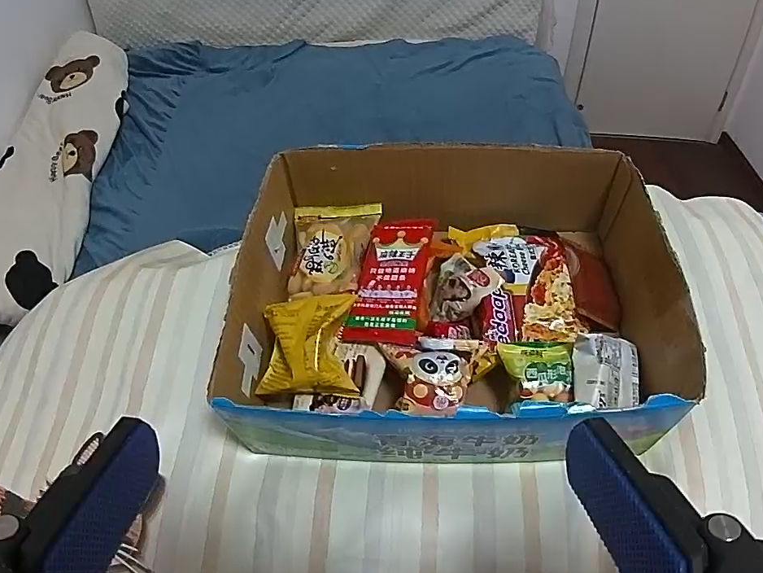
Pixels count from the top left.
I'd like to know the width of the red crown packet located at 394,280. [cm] 6 cm
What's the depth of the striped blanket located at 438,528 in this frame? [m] 0.33 m
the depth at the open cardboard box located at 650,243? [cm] 37 cm
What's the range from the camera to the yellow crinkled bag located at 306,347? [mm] 363 mm
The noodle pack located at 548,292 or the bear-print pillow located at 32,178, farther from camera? The bear-print pillow
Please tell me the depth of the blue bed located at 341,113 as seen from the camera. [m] 1.22 m
